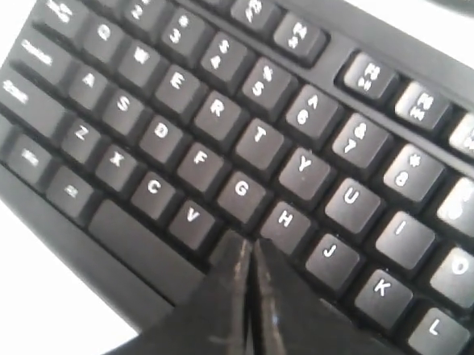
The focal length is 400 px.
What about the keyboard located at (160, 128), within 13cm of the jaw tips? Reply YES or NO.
YES
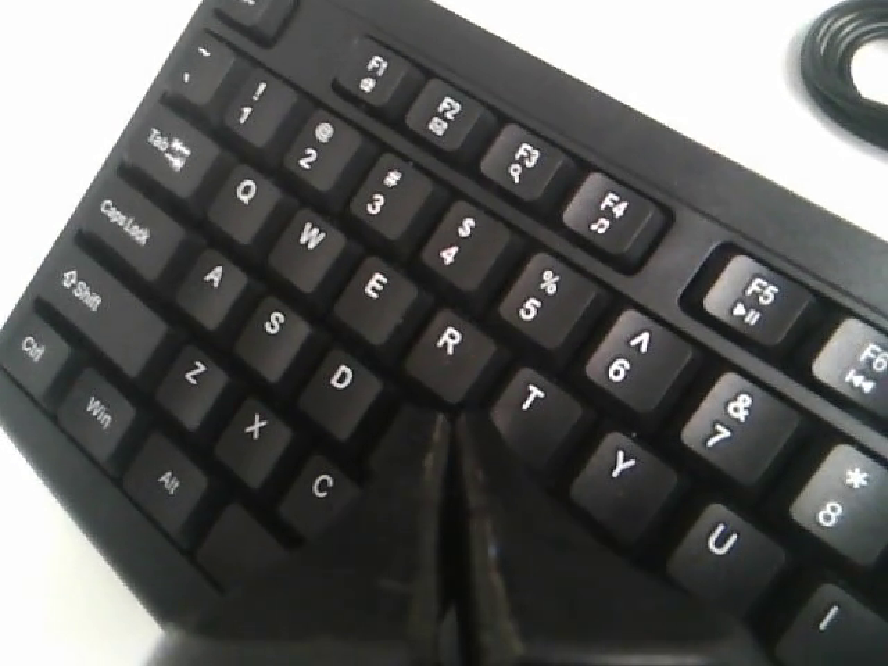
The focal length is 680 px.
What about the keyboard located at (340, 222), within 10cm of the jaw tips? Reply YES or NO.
YES
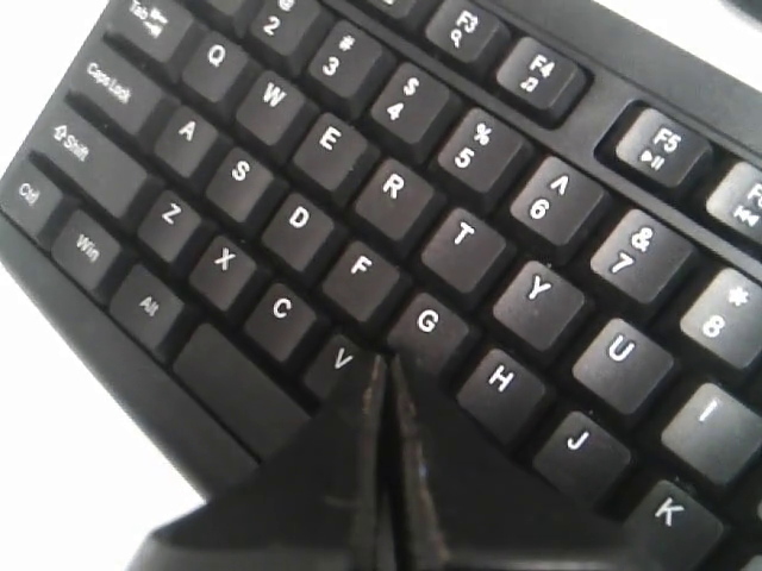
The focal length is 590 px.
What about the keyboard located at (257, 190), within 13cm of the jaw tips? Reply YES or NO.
YES
